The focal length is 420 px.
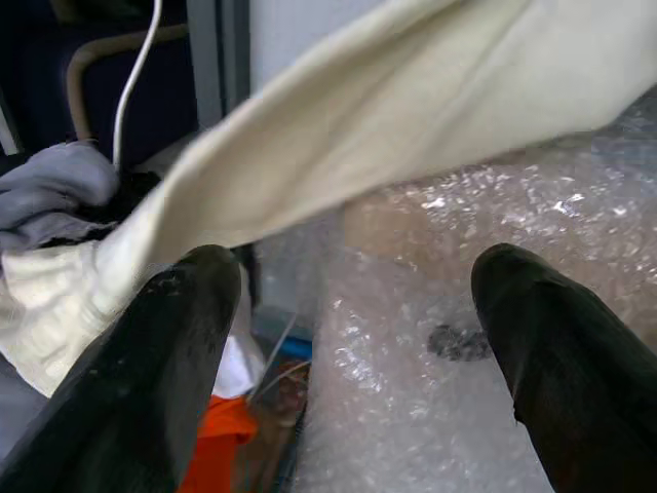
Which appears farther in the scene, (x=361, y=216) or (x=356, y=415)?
(x=356, y=415)

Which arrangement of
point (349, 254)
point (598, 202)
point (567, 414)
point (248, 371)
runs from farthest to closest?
point (248, 371) > point (349, 254) > point (598, 202) > point (567, 414)

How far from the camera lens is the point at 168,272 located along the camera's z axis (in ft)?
0.264

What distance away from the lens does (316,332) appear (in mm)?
216

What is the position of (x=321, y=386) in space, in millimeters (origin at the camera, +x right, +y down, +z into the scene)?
(-6, 75, 222)

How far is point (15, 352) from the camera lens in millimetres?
190

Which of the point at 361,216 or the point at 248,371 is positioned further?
the point at 248,371

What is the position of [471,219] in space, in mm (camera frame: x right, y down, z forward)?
(52, -9, 159)

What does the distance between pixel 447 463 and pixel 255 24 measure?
27.80 inches

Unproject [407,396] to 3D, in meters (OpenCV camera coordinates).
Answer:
(0.034, 0.071, 0.194)

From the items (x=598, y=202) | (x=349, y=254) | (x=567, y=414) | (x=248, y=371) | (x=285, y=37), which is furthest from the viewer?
(x=285, y=37)

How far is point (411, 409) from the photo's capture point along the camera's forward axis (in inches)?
7.72

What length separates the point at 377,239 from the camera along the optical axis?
0.172 meters

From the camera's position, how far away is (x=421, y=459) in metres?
0.206

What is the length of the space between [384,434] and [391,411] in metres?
0.017

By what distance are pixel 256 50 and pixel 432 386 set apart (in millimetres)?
685

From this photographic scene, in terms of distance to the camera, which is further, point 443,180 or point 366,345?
point 366,345

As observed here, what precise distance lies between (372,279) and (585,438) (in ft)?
0.397

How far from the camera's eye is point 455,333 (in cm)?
17.5

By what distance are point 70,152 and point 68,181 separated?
0.078 ft

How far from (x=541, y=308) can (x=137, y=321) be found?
0.068 metres

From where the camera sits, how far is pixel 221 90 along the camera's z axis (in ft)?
2.374

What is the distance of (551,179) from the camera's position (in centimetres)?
15.0
